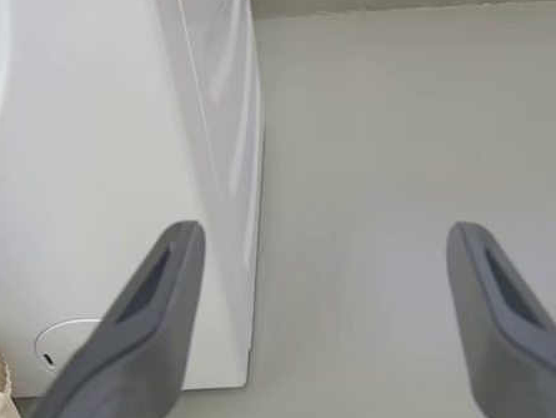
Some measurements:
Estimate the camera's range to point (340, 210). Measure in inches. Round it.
~28 in
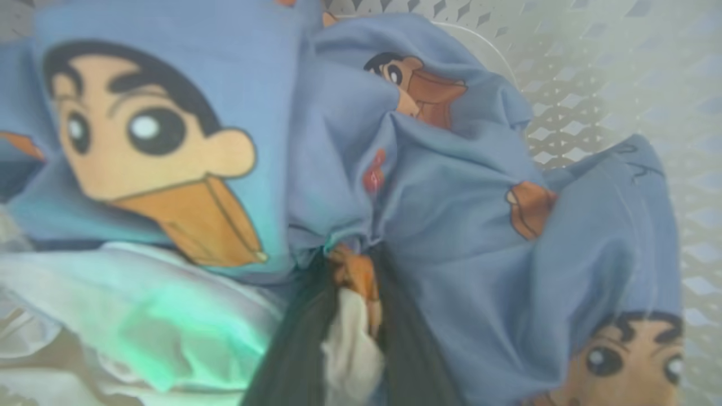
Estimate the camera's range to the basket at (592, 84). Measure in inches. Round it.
~6 in
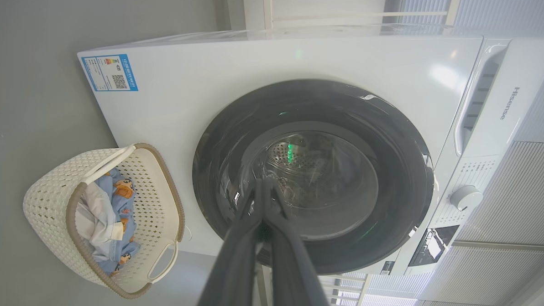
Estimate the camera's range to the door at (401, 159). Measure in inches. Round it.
~15 in
